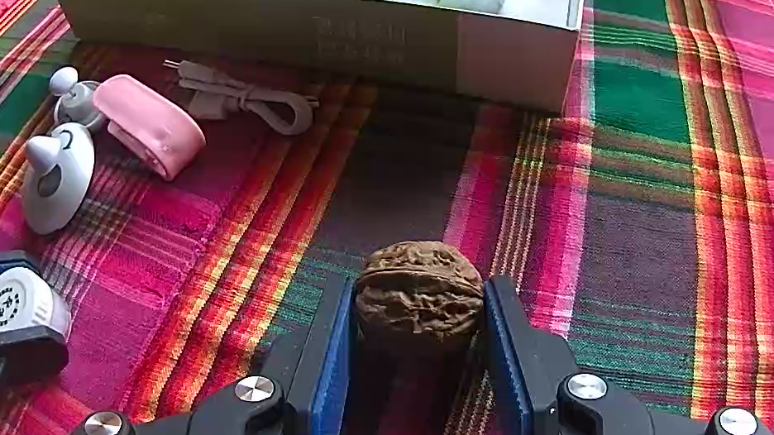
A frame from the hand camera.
Question: To put the pink case at (143, 118) at the image centre by sliding the object itself, should it move left or right?
Answer: Right.

Question: To slide the pink case at (143, 118) toward the centre of the photo, which side of it should you push on, right or left?
Answer: Left.

